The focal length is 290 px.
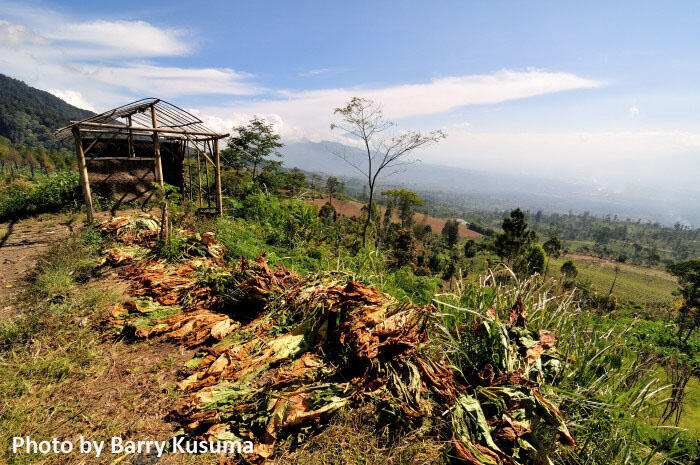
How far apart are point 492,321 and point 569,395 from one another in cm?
72

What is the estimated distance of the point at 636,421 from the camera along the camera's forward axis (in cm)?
204

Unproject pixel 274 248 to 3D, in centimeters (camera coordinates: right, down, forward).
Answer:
(-151, 32, 584)

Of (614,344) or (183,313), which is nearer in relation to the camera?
(614,344)

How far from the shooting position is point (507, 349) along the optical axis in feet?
7.62

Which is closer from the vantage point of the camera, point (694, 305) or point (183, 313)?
point (183, 313)

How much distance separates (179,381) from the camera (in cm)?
269

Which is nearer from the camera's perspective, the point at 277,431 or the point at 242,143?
the point at 277,431

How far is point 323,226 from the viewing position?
7.25m

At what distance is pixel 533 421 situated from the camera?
6.58 ft

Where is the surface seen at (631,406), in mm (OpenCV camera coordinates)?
(1974, 1220, 2055)

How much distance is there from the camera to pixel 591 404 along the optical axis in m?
2.10

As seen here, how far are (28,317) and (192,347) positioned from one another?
215 centimetres

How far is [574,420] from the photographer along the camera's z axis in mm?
2113

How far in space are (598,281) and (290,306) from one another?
86.2 metres

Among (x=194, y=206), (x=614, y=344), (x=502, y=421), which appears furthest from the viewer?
(x=194, y=206)

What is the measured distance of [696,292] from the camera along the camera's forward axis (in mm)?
23516

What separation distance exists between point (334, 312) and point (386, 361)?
2.37ft

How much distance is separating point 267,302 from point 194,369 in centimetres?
103

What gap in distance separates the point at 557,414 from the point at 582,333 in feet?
4.10

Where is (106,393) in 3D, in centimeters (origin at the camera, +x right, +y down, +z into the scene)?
(-212, 140, 255)

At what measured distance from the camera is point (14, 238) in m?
7.32

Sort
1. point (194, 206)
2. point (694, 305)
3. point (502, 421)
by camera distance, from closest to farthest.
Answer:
point (502, 421)
point (194, 206)
point (694, 305)
